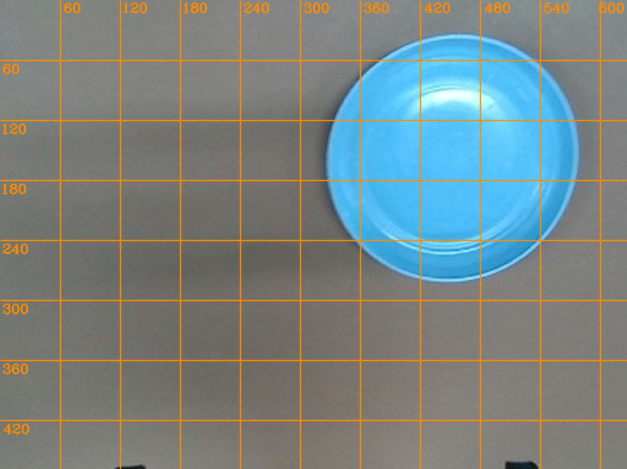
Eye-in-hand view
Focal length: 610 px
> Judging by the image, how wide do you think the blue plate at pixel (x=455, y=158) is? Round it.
8 in
